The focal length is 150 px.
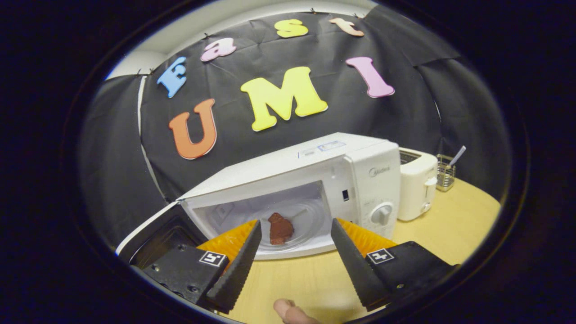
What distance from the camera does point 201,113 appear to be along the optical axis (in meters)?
0.578

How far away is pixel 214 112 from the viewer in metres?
0.586

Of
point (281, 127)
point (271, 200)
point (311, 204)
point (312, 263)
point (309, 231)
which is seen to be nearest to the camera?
point (312, 263)

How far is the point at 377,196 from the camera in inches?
7.21

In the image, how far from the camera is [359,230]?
0.350 feet

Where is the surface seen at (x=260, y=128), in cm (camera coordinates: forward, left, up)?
(60.1, 12.6, 18.1)

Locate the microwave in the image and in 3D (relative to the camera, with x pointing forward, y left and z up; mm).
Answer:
[369,180], at (177, -109, -23)

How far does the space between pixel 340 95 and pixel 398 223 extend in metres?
0.592

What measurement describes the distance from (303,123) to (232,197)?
473 millimetres

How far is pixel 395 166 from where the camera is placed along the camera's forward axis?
0.171 meters

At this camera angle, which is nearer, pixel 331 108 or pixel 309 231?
pixel 309 231

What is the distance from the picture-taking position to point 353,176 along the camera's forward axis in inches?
7.04

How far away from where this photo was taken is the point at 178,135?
22.58 inches

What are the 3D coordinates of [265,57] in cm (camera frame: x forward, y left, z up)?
(52.9, 12.5, 62.3)

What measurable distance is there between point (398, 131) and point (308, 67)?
0.557 m

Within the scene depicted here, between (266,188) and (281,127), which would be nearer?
(266,188)

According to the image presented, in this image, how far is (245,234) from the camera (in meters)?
0.111

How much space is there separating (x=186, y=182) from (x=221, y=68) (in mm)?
723
